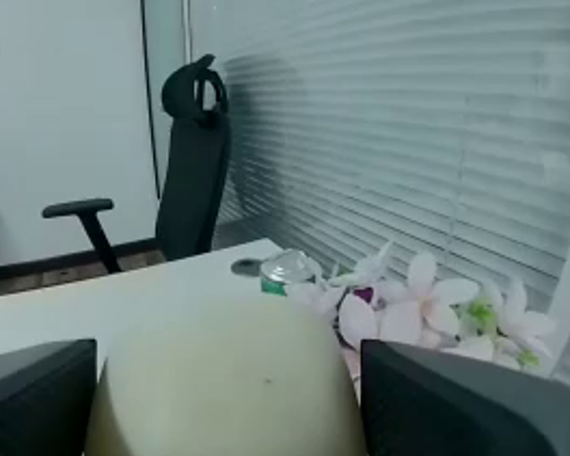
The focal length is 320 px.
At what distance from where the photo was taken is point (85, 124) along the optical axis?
5.451 ft

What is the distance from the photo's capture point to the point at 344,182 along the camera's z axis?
0.57 metres

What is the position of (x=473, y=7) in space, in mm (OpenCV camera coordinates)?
(229, -244, 308)

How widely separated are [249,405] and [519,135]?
39.1 centimetres

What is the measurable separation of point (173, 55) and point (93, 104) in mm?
817

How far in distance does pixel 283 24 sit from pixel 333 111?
0.747 ft

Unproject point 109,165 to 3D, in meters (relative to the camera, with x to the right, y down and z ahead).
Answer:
(-1.102, -0.380, 1.828)

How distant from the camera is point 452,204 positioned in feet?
1.35

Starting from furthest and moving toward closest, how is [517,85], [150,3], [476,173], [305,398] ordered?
[150,3] > [476,173] > [517,85] > [305,398]

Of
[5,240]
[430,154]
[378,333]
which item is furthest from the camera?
[5,240]

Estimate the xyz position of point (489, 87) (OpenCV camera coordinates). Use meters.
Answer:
(0.239, -0.152, 0.330)

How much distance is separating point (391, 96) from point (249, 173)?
1.614ft

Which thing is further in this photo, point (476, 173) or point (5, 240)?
point (5, 240)

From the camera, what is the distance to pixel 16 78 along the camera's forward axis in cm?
133.8

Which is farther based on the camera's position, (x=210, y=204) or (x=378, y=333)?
(x=210, y=204)

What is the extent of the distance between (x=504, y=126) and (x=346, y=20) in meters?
0.30

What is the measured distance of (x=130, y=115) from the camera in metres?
1.79

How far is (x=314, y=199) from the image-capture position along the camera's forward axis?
658 mm

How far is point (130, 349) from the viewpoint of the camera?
0.263 feet

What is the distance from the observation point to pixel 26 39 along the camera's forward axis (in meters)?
1.29

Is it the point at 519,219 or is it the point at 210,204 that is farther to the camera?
the point at 210,204

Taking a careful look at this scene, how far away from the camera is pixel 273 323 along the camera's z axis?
0.09 m

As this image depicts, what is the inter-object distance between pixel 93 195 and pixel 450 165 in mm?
2026
